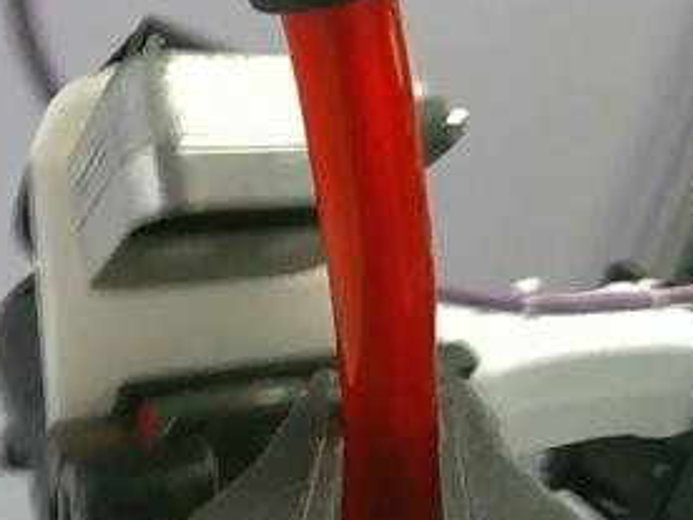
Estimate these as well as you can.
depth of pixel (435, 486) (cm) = 11.3
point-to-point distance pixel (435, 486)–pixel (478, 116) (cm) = 58.9
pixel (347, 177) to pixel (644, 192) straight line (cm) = 69.9
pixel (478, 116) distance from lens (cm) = 68.2
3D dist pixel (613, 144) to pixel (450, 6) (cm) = 17.8
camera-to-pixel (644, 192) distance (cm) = 75.5
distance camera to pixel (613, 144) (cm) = 72.8
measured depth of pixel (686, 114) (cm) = 73.3
